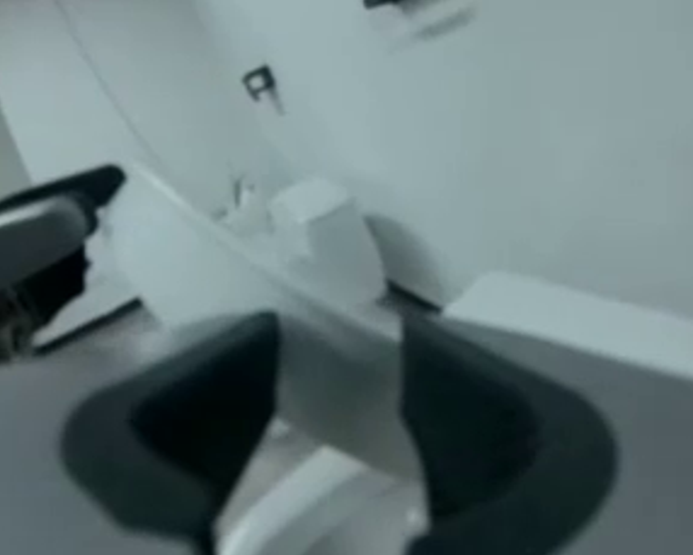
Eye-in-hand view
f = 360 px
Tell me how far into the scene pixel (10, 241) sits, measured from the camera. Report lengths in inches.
It's roughly 5.4 in from the lens.
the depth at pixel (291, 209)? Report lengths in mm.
It's 1033 mm away.
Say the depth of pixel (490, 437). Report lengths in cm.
Approximately 8.3 cm.
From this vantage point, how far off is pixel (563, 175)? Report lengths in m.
Somewhere near 0.546 m.
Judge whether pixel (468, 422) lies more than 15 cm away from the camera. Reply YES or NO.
NO
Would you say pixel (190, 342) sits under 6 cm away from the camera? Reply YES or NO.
NO
